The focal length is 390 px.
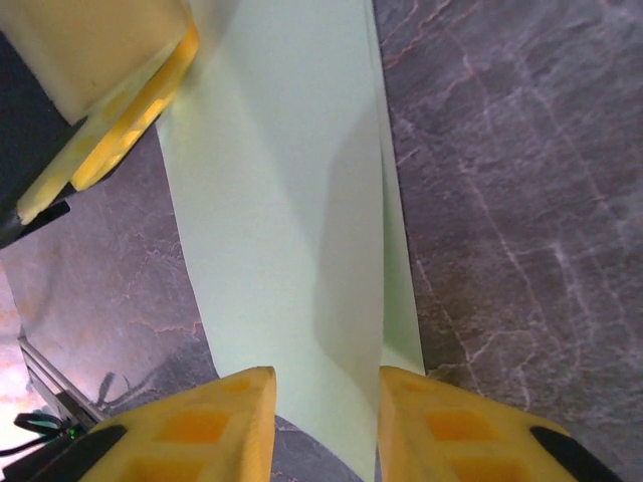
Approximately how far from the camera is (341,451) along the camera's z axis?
0.121 metres

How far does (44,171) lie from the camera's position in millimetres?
84

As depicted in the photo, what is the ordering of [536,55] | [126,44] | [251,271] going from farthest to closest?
[251,271]
[126,44]
[536,55]

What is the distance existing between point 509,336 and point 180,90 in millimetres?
120

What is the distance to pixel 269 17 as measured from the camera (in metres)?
0.096

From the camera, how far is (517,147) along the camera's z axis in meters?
0.066

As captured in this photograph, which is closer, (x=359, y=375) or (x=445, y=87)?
(x=445, y=87)

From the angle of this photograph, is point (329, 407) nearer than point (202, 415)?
No

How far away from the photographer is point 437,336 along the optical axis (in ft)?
0.285

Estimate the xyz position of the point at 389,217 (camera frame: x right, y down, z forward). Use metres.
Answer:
(0.014, -0.005, 0.087)

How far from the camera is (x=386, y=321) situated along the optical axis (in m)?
0.096

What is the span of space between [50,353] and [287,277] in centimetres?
43.3

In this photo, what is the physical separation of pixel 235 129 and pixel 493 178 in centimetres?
7.5

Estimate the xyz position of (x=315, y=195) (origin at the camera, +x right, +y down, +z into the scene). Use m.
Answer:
(-0.002, -0.011, 0.100)

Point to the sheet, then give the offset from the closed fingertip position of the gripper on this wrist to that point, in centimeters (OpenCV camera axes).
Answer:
[271, 201], offset (-1.6, -4.6, 1.9)

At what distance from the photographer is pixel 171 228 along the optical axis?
158 mm

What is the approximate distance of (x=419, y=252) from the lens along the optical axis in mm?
85
